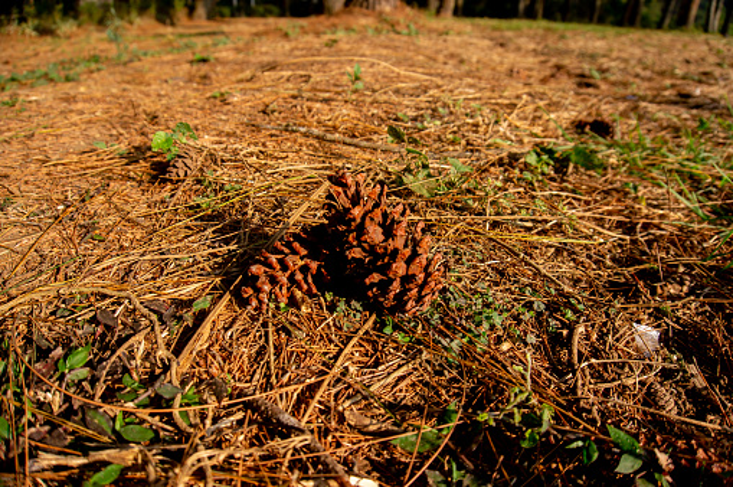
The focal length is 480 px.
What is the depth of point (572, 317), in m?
0.345
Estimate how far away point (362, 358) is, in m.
0.317
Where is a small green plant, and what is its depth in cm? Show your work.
Pixel: (431, 177)
Edges: (398, 175), (470, 177)
Span in pixels = √((470 − 398)² + (177 − 175)²) = 72 px
Physical span ≈ 6.5 cm
Distance = focal length × physical span / span in pixels = 480 × 6.5 / 72 = 43.3 cm
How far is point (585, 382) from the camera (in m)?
0.313
